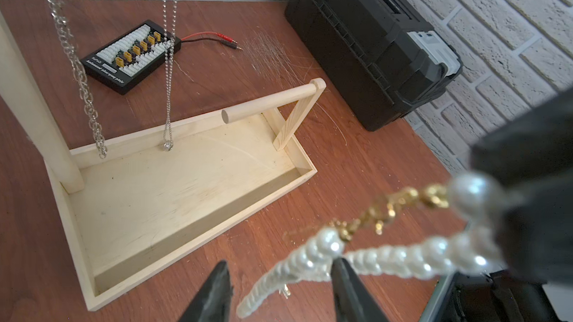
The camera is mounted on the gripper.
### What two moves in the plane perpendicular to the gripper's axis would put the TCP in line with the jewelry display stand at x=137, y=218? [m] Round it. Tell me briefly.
The gripper should go 0.17 m left and 0.13 m down.

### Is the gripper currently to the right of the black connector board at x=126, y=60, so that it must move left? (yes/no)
Yes.

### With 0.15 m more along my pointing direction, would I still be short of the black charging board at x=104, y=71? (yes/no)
Yes.

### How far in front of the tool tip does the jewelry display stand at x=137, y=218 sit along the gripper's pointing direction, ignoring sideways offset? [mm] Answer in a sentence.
The along-axis distance from the fingertips to the jewelry display stand at x=137, y=218 works out to 148 mm.

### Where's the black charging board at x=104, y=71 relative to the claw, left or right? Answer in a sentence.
Relative to the end effector, the black charging board at x=104, y=71 falls on the left.

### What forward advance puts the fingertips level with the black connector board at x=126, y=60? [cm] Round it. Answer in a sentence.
Measured along the approach axis, the fingertips are short of the black connector board at x=126, y=60 by 32 cm.

